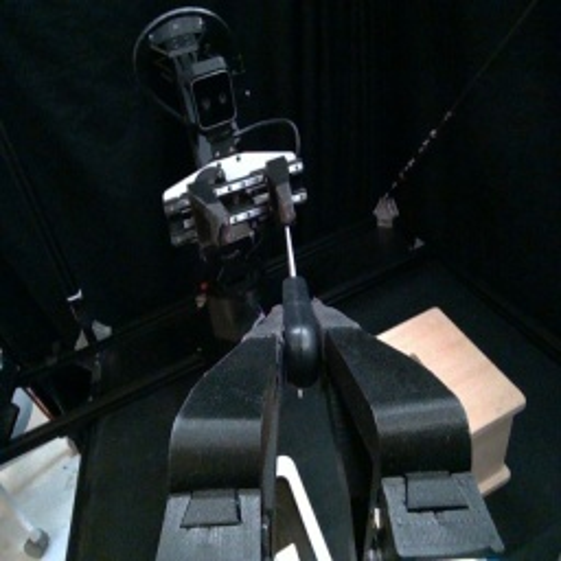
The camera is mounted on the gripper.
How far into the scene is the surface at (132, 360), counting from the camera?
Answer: 70.9 centimeters
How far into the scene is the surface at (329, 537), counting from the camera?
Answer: 40.8 centimeters
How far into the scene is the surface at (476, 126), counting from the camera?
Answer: 58.2 centimeters
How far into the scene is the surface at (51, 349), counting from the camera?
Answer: 73.6 centimeters
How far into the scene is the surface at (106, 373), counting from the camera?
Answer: 69.3 centimeters
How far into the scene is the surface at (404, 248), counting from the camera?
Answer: 81.0 centimeters
